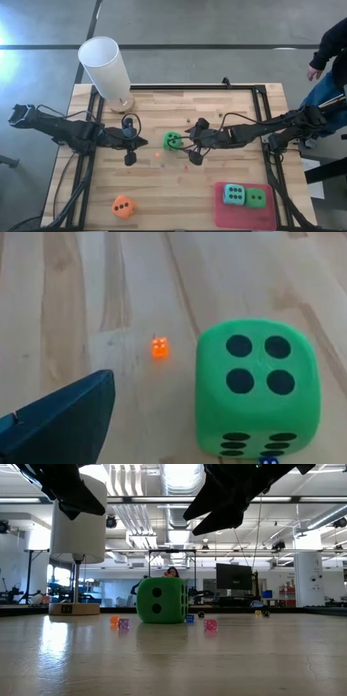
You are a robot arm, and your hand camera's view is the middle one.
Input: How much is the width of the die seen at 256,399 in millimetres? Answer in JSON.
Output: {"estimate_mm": 77}
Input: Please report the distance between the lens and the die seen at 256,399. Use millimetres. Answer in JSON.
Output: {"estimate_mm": 199}
